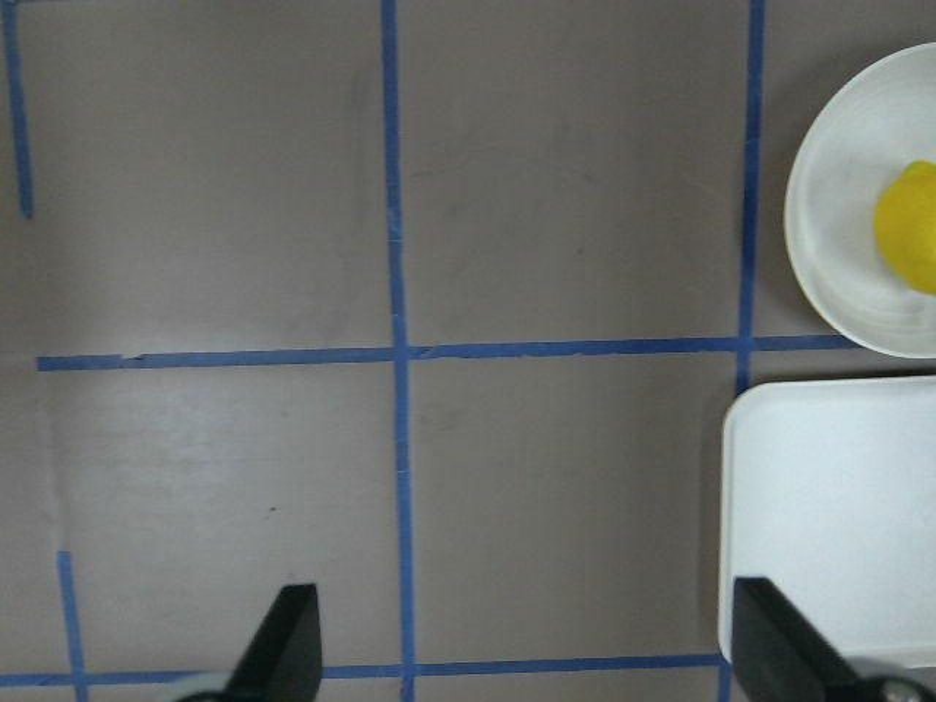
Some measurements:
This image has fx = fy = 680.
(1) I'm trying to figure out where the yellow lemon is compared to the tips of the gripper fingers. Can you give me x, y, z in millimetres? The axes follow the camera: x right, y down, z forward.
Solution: 250, -140, 249
